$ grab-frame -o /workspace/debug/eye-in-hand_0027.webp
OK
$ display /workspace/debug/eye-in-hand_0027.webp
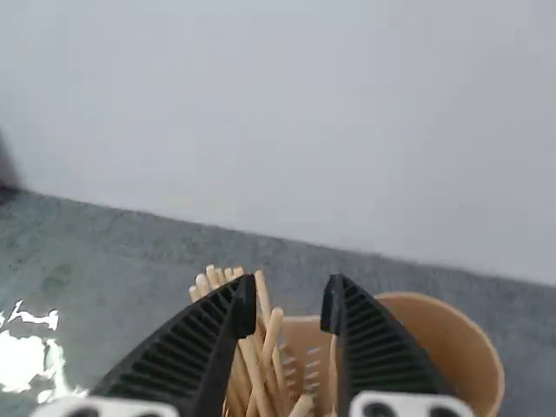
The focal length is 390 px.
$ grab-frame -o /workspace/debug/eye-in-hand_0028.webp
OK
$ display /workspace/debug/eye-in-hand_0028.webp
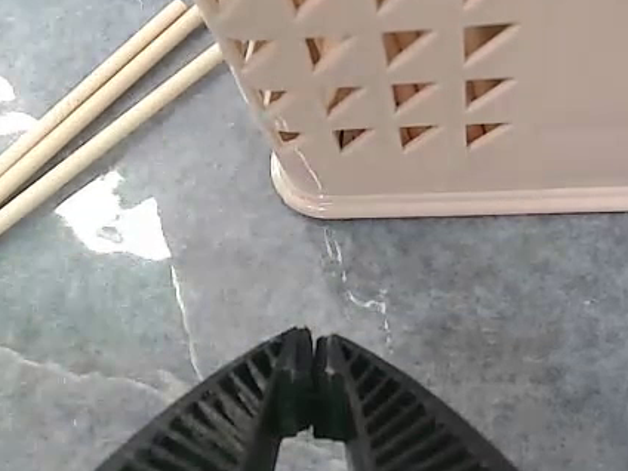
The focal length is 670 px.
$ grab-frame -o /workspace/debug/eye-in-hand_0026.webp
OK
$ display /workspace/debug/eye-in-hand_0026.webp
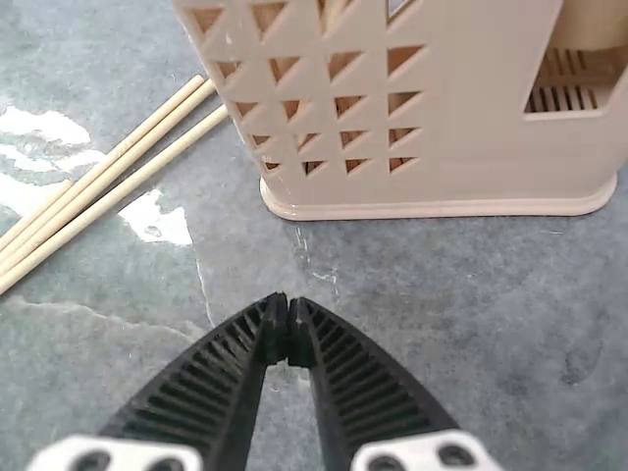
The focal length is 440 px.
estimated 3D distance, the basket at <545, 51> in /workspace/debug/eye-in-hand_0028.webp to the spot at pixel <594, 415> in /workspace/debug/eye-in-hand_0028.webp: 9 centimeters.
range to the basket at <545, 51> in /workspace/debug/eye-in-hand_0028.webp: 13 centimeters.
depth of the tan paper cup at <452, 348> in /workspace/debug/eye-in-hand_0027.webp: 21 centimeters.
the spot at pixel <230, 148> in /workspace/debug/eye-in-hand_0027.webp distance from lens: 47 centimeters.
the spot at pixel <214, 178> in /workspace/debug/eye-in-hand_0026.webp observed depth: 21 centimeters.
